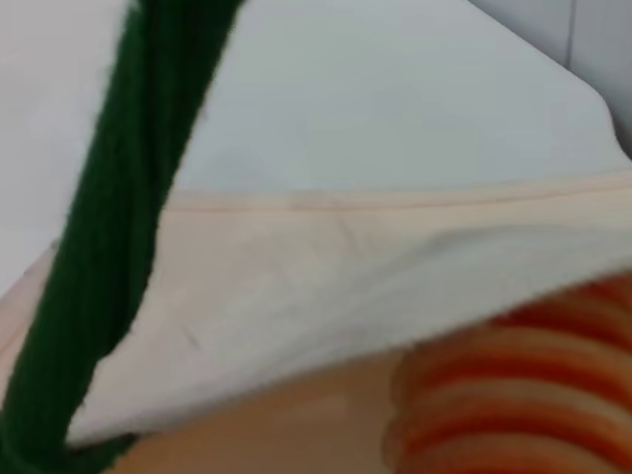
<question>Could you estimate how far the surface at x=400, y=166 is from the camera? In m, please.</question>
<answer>0.449 m</answer>
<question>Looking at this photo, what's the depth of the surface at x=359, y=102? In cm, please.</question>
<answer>49.5 cm</answer>
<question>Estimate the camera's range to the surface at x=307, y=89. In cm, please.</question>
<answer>51.2 cm</answer>
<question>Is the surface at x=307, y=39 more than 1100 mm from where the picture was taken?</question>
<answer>no</answer>
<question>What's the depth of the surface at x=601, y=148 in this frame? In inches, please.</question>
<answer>17.2 in</answer>
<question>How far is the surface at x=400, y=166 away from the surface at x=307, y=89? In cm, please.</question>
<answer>9.3 cm</answer>
